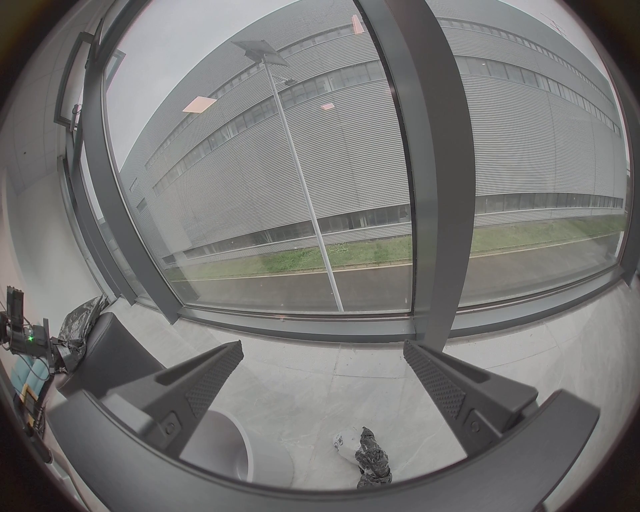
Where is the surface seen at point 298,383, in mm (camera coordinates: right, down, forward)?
(-70, 413, 480)

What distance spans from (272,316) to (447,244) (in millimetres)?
690

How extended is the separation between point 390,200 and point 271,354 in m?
0.663

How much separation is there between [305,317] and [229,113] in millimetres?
729

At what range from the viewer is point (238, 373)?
54.7cm

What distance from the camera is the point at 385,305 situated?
1.773 ft

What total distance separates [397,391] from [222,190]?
0.795 meters

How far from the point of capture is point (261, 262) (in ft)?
1.925

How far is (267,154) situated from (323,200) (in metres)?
0.190

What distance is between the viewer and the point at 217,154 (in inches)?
16.49

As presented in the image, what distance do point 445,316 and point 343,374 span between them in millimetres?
356

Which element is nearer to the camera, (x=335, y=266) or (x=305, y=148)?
(x=305, y=148)

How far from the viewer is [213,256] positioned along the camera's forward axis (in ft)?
2.104

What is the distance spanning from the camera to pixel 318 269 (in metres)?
0.537

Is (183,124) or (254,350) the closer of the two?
(183,124)

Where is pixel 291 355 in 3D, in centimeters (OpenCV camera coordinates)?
(-10.4, 36.6, 58.4)

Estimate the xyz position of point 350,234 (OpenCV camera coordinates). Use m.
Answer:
(0.083, -0.057, 0.451)

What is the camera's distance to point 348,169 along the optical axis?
1.199ft

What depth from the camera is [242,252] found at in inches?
23.13

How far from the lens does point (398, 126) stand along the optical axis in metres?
0.285
